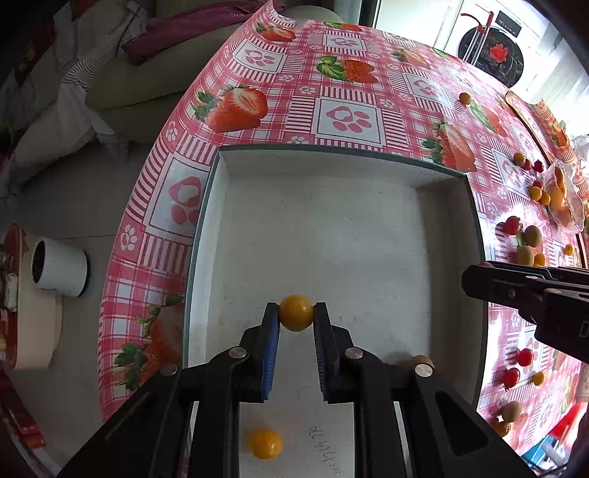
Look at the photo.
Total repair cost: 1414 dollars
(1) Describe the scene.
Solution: A black gripper reaches over a pale, shallow tray on a table with a pink and red strawberry-patterned cloth, with a small round orange item between its fingers. Small red, orange and brownish round items lie on the cloth to the right, near a clear container. A front-loading appliance stands in the background and a white cup-like container is off to the left.
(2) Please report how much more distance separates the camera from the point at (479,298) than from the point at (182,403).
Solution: by 3.6 cm
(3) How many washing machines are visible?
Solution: One
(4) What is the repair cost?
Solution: 1414 dollars
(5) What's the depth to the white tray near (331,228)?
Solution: Around 17.0 cm.
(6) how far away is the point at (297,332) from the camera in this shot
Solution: 14.9 cm from the camera.
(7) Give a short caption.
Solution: A gripper holds a small orange ball over a pale tray on a strawberry-print tablecloth.
